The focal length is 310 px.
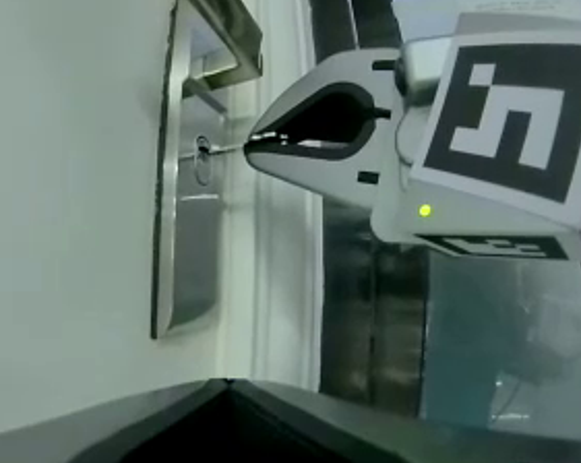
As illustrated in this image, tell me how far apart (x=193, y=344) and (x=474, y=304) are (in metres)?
0.548

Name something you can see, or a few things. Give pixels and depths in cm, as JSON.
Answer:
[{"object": "key", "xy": [226, 149], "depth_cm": 24.9}, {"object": "plate", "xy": [182, 244], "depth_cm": 19.8}]

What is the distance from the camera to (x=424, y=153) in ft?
0.397

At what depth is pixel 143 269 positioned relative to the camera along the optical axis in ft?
0.573

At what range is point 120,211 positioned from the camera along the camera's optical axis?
0.520ft

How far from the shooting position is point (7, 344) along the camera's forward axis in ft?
0.300

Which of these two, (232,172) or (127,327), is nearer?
(127,327)

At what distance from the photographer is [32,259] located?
106 millimetres

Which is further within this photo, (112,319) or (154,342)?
(154,342)

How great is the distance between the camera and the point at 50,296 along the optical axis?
0.373 ft

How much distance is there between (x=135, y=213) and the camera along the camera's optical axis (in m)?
0.169

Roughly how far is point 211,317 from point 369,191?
0.152 meters

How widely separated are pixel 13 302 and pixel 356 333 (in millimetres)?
482

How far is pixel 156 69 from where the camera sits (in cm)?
18.5

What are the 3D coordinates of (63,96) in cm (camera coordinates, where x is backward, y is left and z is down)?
(-11.9, 10.9, -6.8)

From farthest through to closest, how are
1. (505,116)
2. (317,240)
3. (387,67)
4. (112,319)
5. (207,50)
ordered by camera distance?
(317,240), (207,50), (387,67), (112,319), (505,116)

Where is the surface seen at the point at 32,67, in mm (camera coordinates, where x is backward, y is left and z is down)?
(-101, 114, -77)

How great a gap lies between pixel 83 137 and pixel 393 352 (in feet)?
2.017
